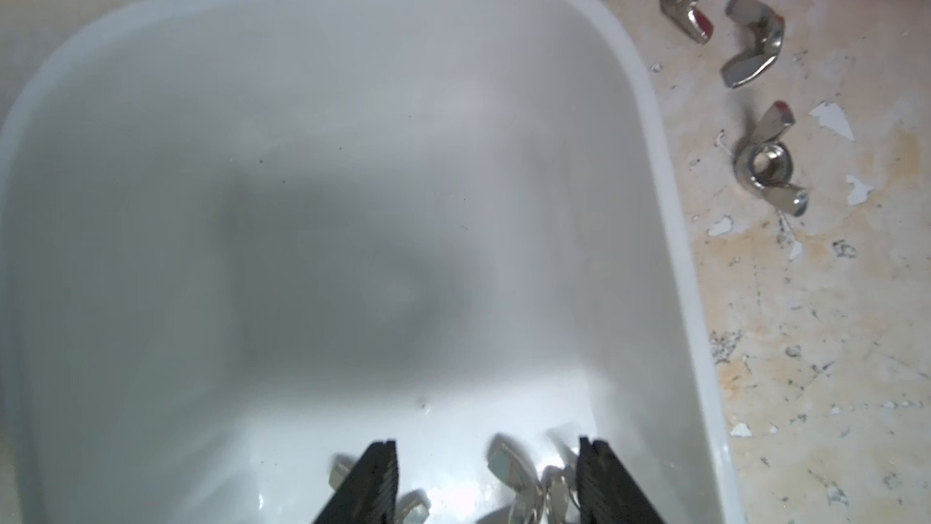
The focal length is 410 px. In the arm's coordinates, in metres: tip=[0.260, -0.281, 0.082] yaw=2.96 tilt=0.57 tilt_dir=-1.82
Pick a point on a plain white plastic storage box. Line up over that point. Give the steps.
Plain white plastic storage box: pixel (335, 220)
Spot straight below the gripper: (492, 383)
Gap right in the image ≈ -0.062 m
Gap up in the image ≈ 0.059 m
Image right, in the arm's axes = (cos(yaw), sin(yaw)) = (cos(2.96), sin(2.96)) = (-0.984, 0.181)
Image up, in the arm's axes = (-sin(yaw), cos(yaw)) = (-0.181, -0.984)
Move = gap right * image right + gap up * image up = -0.062 * (-0.984, 0.181) + 0.059 * (-0.181, -0.984) = (0.050, -0.069) m
Goal = tip + move = (0.260, -0.281) + (0.050, -0.069) = (0.310, -0.350) m
Length of the move = sqrt(0.050^2 + (-0.069)^2) = 0.085 m
Lined up to begin with (within 0.02 m)? 0.085 >= 0.02, so no
